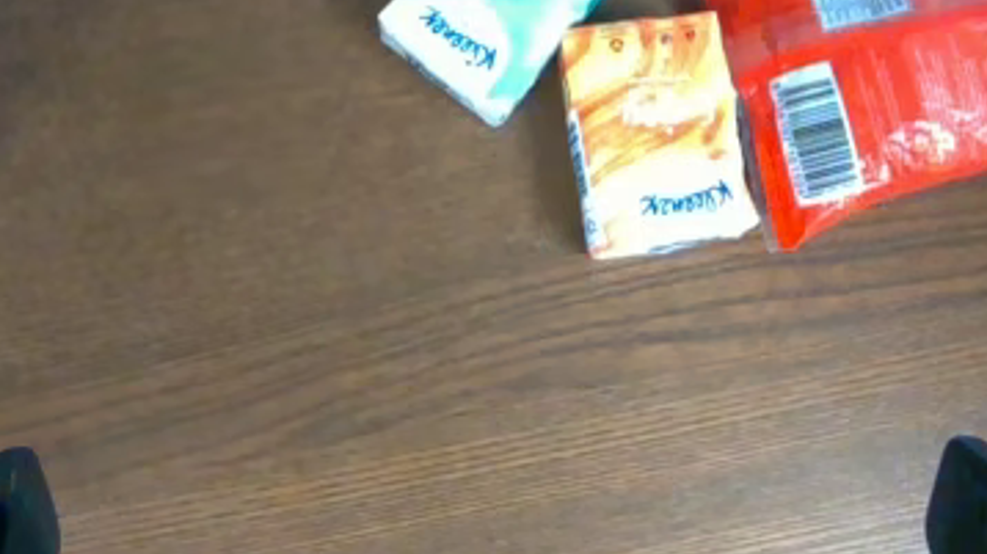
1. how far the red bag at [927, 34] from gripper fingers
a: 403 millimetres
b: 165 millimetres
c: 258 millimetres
c
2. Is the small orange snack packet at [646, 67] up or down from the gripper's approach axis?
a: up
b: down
b
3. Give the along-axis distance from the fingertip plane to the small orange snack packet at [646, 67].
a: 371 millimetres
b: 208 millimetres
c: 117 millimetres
b
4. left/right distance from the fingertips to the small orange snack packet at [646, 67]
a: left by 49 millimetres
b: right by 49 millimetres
b
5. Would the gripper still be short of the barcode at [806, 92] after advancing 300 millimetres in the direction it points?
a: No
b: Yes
a
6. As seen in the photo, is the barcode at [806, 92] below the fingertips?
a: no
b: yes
a
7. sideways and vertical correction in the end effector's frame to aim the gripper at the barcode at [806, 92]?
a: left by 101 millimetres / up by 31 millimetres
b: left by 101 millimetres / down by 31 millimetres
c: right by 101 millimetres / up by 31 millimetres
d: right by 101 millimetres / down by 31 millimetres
d
